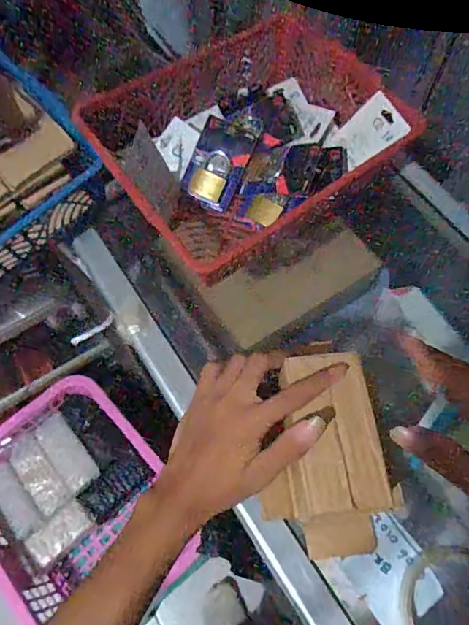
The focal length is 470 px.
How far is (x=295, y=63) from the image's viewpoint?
1.880ft

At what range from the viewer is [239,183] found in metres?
0.510

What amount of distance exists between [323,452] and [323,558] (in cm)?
9.7

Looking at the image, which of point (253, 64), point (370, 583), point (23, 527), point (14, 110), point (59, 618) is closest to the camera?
point (59, 618)

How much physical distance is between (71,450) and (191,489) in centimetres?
64.2

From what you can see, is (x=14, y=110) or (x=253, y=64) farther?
(x=253, y=64)

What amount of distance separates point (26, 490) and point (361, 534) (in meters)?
0.741

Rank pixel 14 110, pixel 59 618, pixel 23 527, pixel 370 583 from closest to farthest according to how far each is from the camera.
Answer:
pixel 59 618
pixel 370 583
pixel 14 110
pixel 23 527

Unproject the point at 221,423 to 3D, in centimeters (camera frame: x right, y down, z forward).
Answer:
(-1.0, 9.1, 38.0)

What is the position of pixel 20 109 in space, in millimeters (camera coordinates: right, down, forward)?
(-208, -197, 454)

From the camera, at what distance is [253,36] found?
56.2cm

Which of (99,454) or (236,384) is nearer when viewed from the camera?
(236,384)

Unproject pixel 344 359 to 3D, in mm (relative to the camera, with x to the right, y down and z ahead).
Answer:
(90, 38, 381)

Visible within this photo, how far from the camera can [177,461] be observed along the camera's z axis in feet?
1.255

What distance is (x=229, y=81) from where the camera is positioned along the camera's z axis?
55.9 centimetres

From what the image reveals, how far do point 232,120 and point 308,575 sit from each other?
0.455 metres

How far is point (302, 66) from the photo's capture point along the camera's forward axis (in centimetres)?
56.6

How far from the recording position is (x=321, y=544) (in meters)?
0.380

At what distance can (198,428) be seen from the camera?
38.6 centimetres

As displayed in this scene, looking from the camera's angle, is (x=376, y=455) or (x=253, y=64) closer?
(x=376, y=455)

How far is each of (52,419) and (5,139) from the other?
638 millimetres

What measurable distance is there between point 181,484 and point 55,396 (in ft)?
2.168

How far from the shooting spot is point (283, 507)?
0.387 m
